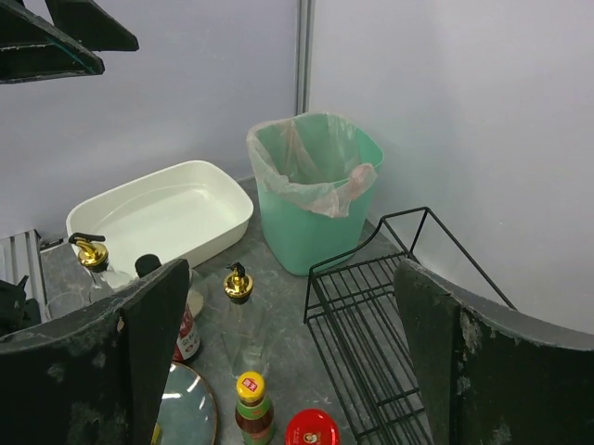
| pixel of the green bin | column 316, row 185 |
